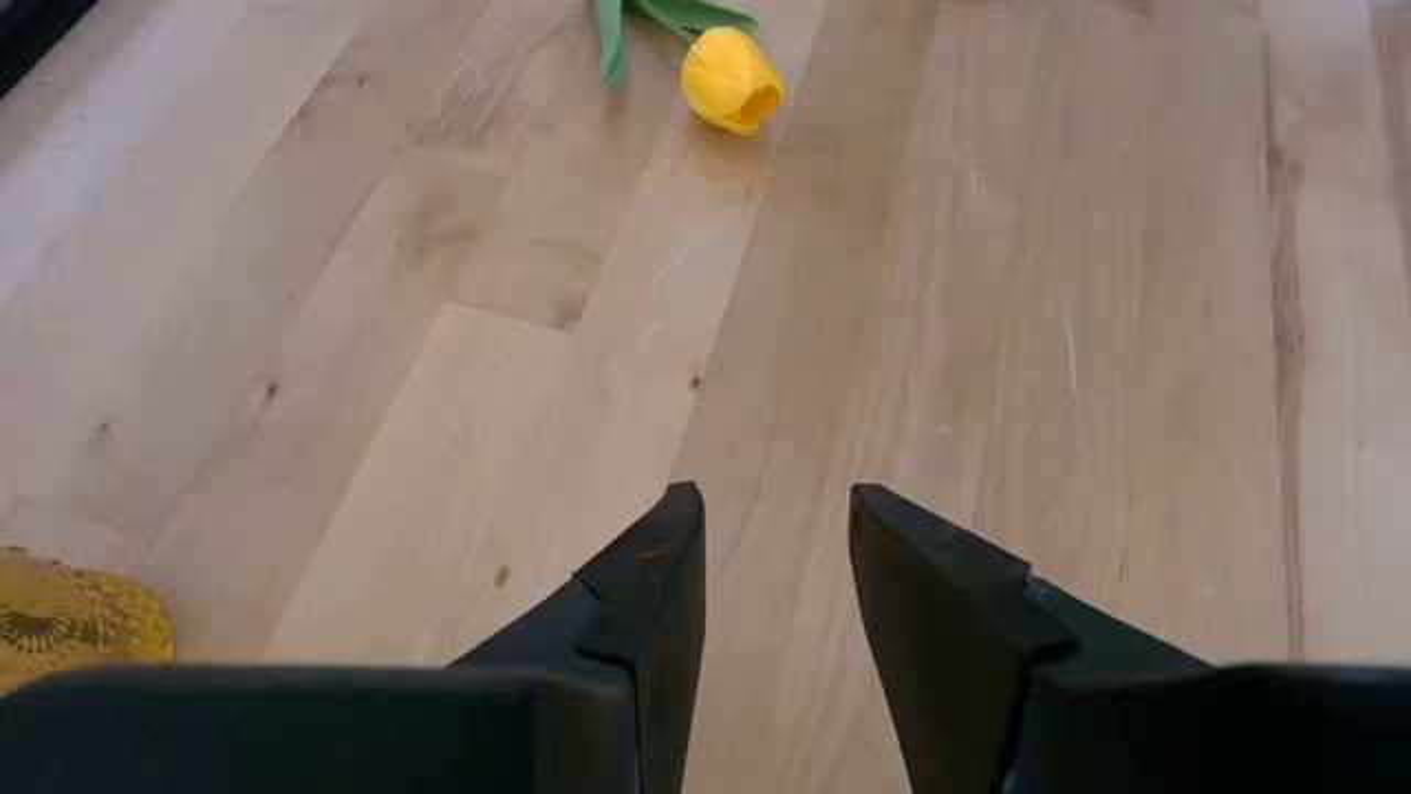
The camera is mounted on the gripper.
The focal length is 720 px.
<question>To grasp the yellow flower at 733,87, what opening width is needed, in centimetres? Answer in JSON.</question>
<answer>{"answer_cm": 3.8}</answer>
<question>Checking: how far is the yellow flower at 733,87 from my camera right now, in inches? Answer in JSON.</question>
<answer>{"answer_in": 9.9}</answer>
